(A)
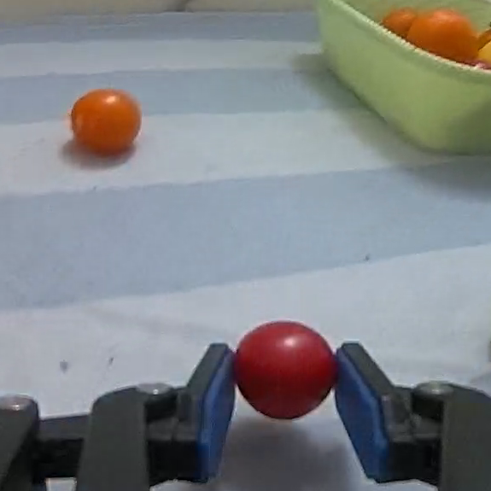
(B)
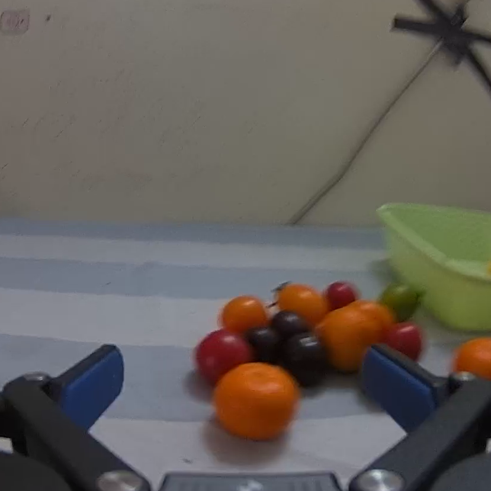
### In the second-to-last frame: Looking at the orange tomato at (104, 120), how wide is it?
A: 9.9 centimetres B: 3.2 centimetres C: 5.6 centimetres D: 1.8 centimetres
B

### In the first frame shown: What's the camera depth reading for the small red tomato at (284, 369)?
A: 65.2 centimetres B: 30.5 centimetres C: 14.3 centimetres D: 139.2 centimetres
C

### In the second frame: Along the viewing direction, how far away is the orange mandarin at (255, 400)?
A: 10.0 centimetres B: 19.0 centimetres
B

